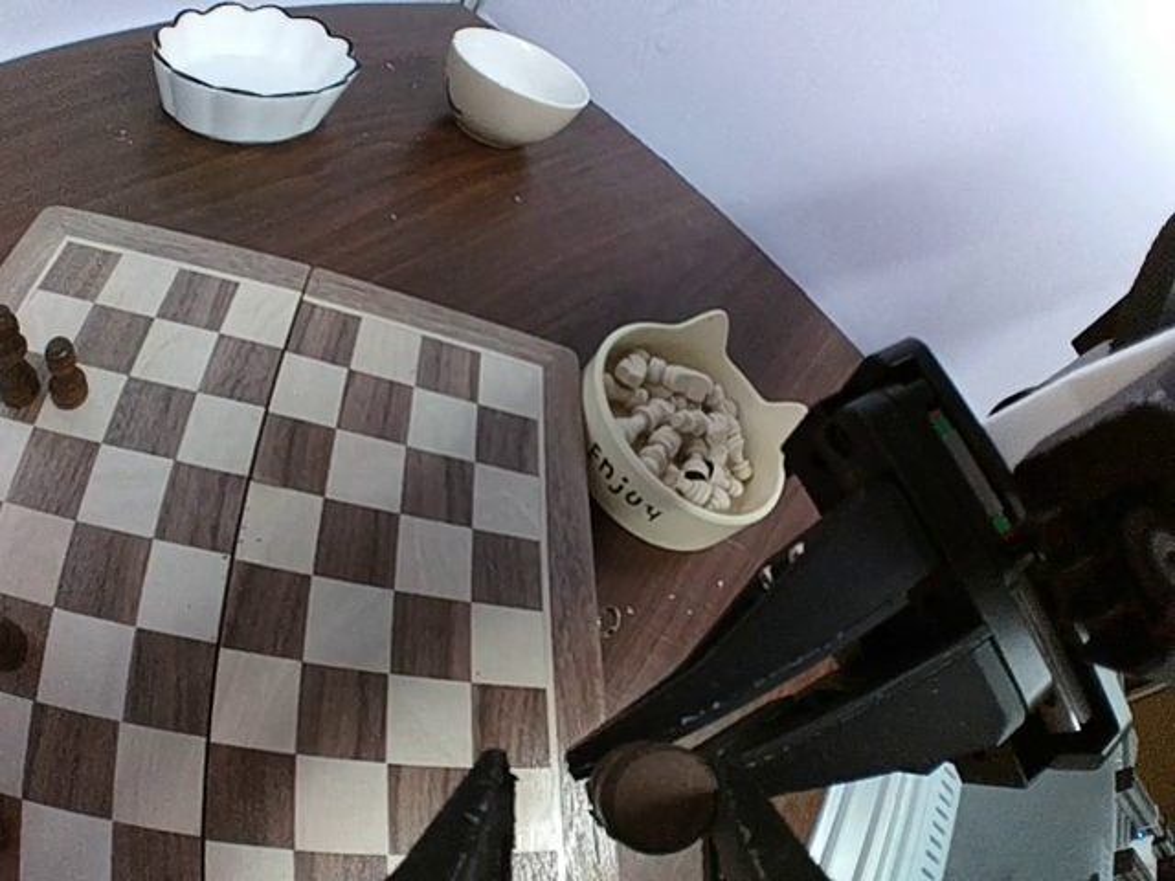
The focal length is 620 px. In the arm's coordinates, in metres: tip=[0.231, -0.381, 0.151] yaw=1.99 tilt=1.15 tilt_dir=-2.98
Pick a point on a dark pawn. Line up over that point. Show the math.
Dark pawn: at (67, 380)
Spot straight below the gripper: (612, 778)
Offset right in the image ≈ -0.163 m
Offset up in the image ≈ 0.102 m
Image right, in the arm's axes = (cos(yaw), sin(yaw)) = (cos(1.99), sin(1.99)) = (-0.407, 0.913)
Image up, in the arm's axes = (-sin(yaw), cos(yaw)) = (-0.913, -0.407)
Move = offset right · image right + offset up · image up = -0.163 · (-0.407, 0.913) + 0.102 · (-0.913, -0.407) = (-0.027, -0.190) m
New position = tip + move = (0.231, -0.381) + (-0.027, -0.190) = (0.204, -0.571) m
Distance to move = √((-0.027)² + (-0.190)²) = 0.192 m
Lined up to begin with (within 0.02 m)? 0.192 ≥ 0.02, so no
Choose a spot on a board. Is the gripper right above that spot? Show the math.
Board: at (296, 573)
Spot straight below the gripper: (612, 778)
Offset right in the image ≈ -0.059 m
Offset up in the image ≈ 0.070 m
Image right, in the arm's axes = (cos(yaw), sin(yaw)) = (cos(1.99), sin(1.99)) = (-0.407, 0.913)
Image up, in the arm's axes = (-sin(yaw), cos(yaw)) = (-0.913, -0.407)
Move = offset right · image right + offset up · image up = -0.059 · (-0.407, 0.913) + 0.070 · (-0.913, -0.407) = (-0.040, -0.082) m
New position = tip + move = (0.231, -0.381) + (-0.040, -0.082) = (0.191, -0.463) m
Distance to move = √((-0.040)² + (-0.082)²) = 0.091 m
Lined up (within 0.02 m)? 0.091 ≥ 0.02, so no
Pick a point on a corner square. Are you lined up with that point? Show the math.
Corner square: at (340, 812)
Spot straight below the gripper: (612, 778)
Offset right in the image ≈ -0.029 m
Offset up in the image ≈ -0.006 m
Image right, in the arm's axes = (cos(yaw), sin(yaw)) = (cos(1.99), sin(1.99)) = (-0.407, 0.913)
Image up, in the arm's axes = (-sin(yaw), cos(yaw)) = (-0.913, -0.407)
Move = offset right · image right + offset up · image up = -0.029 · (-0.407, 0.913) + (-0.006) · (-0.913, -0.407) = (0.017, -0.024) m
New position = tip + move = (0.231, -0.381) + (0.017, -0.024) = (0.248, -0.405) m
Distance to move = √(0.017² + (-0.024)²) = 0.029 m
Lined up (within 0.02 m)? 0.029 ≥ 0.02, so no
